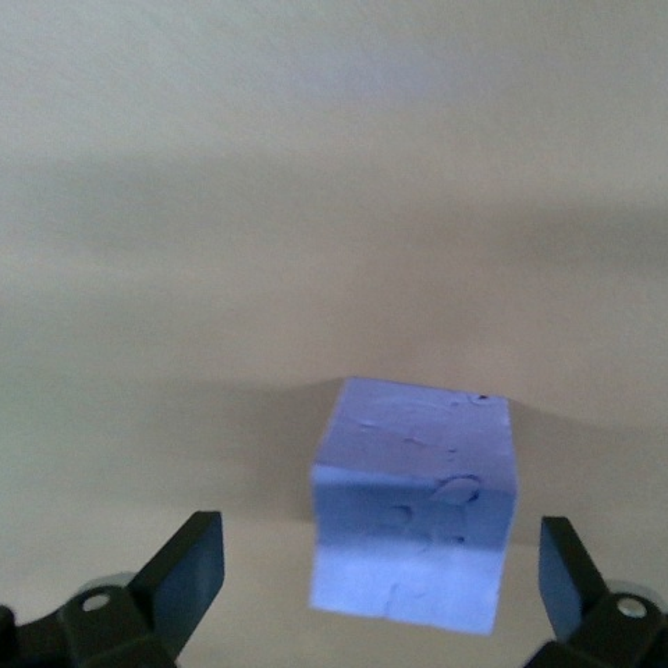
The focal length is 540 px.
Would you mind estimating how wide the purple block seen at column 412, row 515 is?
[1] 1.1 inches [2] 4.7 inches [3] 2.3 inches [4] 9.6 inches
[3] 2.3 inches
